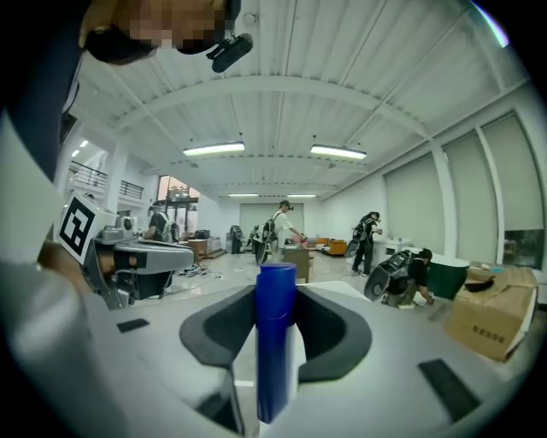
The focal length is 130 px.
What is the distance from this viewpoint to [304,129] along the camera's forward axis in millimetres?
2123

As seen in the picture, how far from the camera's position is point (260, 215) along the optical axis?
6.276m

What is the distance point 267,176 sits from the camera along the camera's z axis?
4.375 meters

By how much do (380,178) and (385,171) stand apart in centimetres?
26.5

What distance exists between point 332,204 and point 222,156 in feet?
16.926

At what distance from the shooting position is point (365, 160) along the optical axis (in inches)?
119.55

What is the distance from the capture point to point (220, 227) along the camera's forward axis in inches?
249.01

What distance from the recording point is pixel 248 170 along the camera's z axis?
152.20 inches

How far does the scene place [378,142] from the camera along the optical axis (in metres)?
2.193

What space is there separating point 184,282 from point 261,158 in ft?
11.564

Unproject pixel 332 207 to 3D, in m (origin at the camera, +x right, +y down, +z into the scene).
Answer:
(2.761, -0.657, 5.982)

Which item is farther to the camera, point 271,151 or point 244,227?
point 244,227

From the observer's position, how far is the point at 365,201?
382.8 centimetres

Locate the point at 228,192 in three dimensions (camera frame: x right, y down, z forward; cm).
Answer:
(-206.4, -127.8, 546.5)

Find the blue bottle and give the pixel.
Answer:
[275,342]

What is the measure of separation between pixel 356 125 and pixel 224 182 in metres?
4.537

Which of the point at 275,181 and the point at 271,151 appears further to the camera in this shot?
the point at 275,181

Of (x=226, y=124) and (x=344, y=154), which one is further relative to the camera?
(x=344, y=154)
